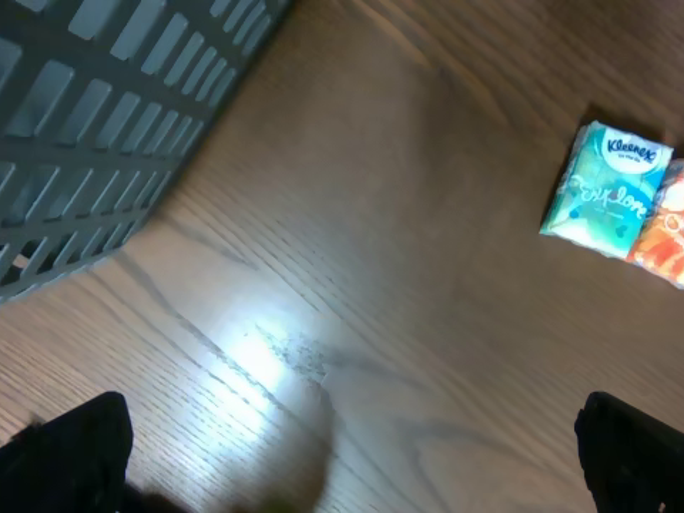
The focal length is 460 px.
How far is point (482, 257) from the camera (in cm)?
32.1
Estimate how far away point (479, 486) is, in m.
0.338
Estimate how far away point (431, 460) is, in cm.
33.8
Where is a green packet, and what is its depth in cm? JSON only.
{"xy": [600, 208], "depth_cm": 28.4}
